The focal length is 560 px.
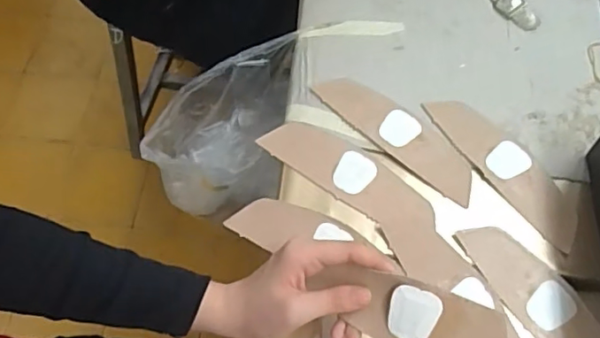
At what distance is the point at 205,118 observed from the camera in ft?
2.154

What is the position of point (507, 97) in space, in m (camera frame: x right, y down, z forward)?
(0.202, -0.069, 0.543)

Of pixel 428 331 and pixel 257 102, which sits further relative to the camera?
pixel 257 102

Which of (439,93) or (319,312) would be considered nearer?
(319,312)

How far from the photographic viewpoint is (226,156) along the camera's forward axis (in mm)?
671

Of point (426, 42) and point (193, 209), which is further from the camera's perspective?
point (193, 209)

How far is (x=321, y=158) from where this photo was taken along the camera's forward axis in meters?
0.508

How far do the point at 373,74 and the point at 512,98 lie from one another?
0.450ft

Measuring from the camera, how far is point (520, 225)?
48.3 centimetres

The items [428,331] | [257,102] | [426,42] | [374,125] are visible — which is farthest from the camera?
[257,102]

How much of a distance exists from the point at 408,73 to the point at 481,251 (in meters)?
0.190

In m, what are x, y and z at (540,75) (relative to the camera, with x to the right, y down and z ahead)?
(0.240, -0.093, 0.557)

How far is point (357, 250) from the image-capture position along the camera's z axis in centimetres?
39.8

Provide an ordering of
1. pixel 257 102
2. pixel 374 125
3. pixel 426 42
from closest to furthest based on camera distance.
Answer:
pixel 374 125 → pixel 426 42 → pixel 257 102

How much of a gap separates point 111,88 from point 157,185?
30.9cm

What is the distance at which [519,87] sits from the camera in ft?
1.803

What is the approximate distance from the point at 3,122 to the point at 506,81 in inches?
48.18

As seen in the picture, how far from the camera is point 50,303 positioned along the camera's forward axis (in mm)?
420

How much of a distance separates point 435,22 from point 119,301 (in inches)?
16.32

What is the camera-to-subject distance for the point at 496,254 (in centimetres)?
47.1

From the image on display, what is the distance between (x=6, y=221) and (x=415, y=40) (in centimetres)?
41.4

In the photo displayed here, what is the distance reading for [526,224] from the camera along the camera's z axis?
48.3 centimetres

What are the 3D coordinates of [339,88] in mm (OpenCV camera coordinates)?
(38, -78, 543)
